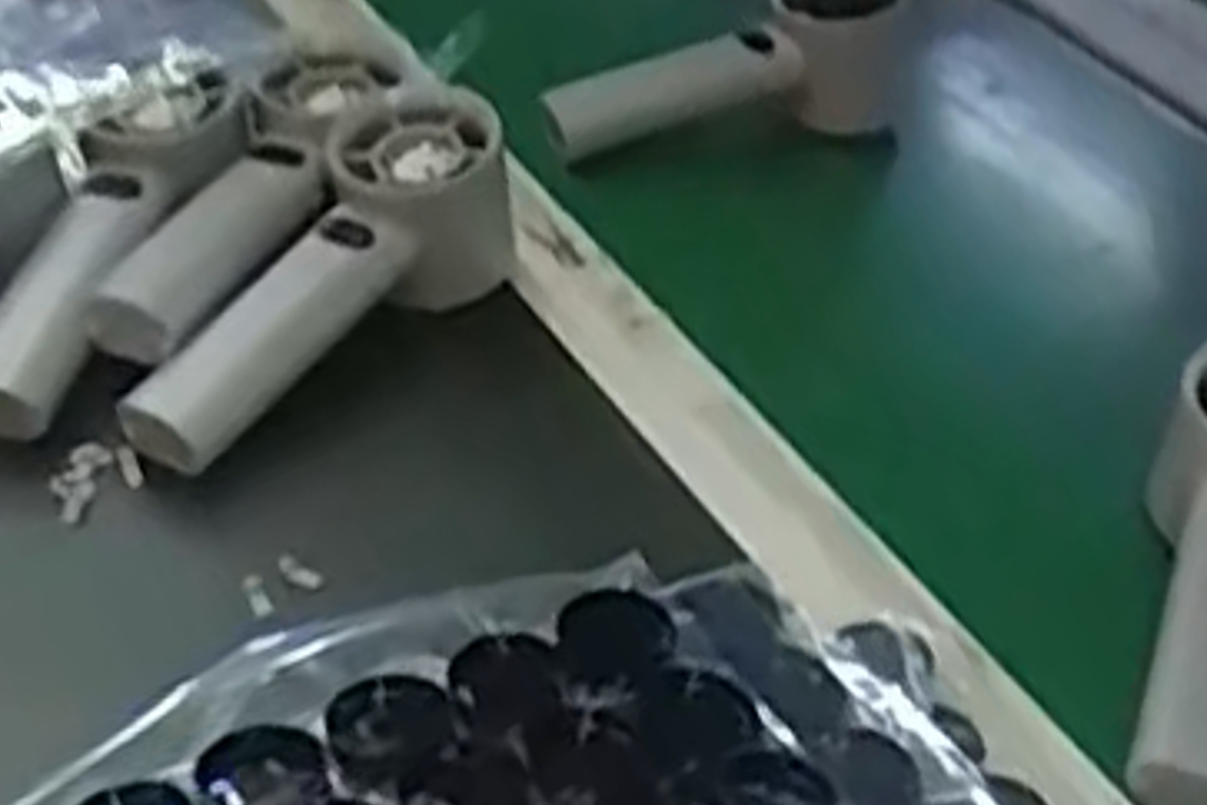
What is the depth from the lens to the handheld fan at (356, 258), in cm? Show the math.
Opposite edges: (116, 411), (507, 165)
True size parallel to the image plane: about 15.1 cm
Size in pixels = sqrt((507 - 116)^2 + (411 - 165)^2) = 462 px
Focal length: about 1890 px
Distance from the camera = focal length * true size / size in pixels = 1890 * 15.1 / 462 = 61.8 cm
